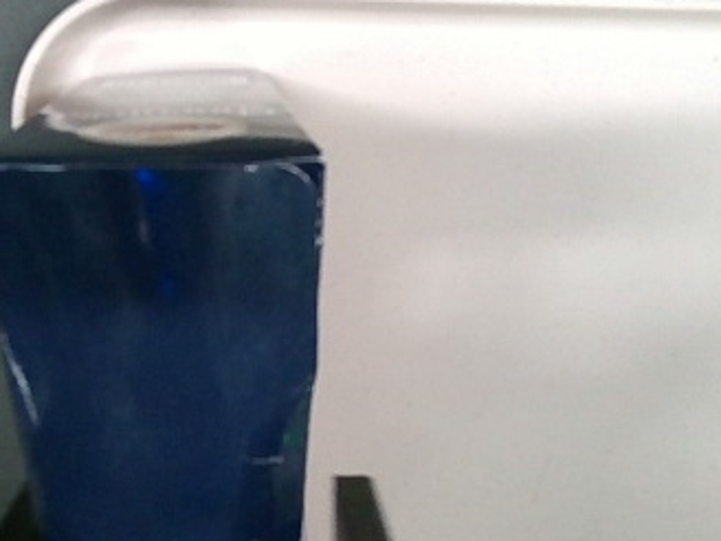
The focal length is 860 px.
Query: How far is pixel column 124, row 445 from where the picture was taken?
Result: It's roughly 11.6cm from the lens.
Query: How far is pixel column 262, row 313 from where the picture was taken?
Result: It's roughly 11.3cm from the lens.
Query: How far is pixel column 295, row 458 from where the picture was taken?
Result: It's roughly 12.8cm from the lens.
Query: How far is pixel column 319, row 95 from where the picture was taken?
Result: It's roughly 17.5cm from the lens.
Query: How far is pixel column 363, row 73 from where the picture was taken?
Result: It's roughly 17.6cm from the lens.
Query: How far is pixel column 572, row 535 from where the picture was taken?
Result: It's roughly 22.0cm from the lens.
